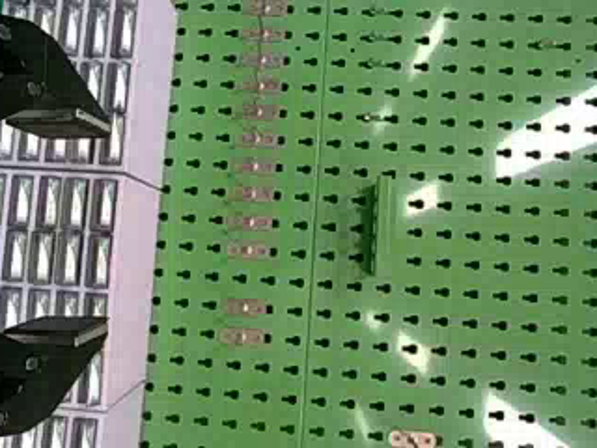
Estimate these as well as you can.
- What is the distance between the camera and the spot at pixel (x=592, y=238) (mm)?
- approx. 698 millimetres
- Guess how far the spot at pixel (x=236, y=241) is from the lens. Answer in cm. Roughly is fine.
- approx. 70 centimetres
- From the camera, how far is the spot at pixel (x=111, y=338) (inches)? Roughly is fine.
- approx. 22 inches
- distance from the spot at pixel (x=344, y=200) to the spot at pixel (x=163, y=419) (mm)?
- approx. 490 millimetres
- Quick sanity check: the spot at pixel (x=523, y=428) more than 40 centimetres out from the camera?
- yes
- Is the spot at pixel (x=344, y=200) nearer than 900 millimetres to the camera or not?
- yes
